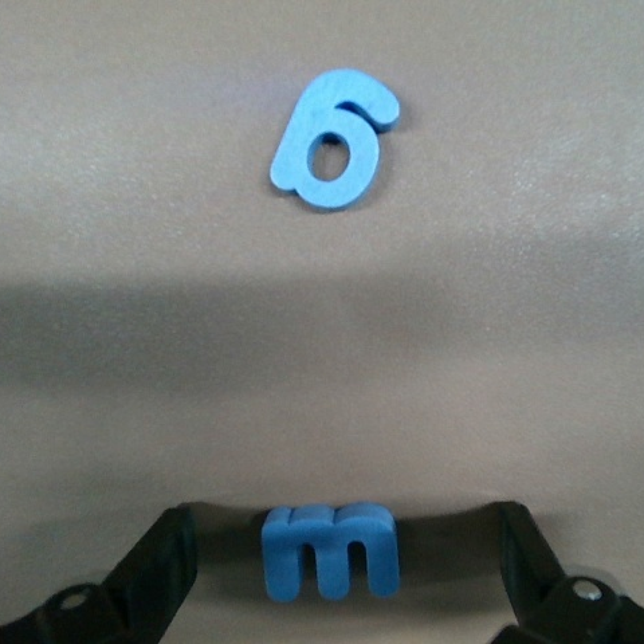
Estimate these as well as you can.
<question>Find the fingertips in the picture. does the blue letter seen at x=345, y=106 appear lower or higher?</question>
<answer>Higher</answer>
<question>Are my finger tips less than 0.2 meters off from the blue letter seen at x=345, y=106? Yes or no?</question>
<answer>Yes</answer>
